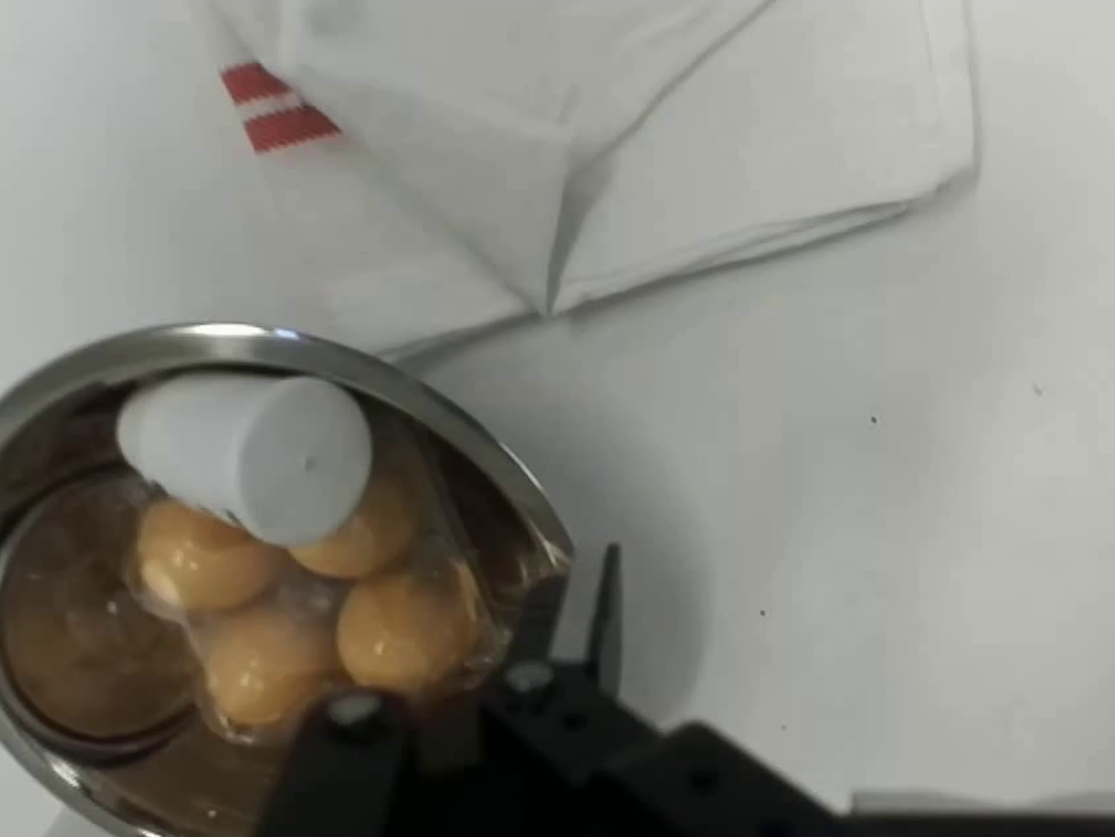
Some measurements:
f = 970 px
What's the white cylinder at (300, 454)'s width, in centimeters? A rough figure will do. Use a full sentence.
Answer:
To grasp the white cylinder at (300, 454), the gripper must open about 4 centimeters.
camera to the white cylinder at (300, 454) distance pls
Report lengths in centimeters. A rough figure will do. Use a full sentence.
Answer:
The camera is separated from the white cylinder at (300, 454) by 26 centimeters.
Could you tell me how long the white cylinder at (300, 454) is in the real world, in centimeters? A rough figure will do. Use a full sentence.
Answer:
In real life, the white cylinder at (300, 454) is about 6 centimeters long.
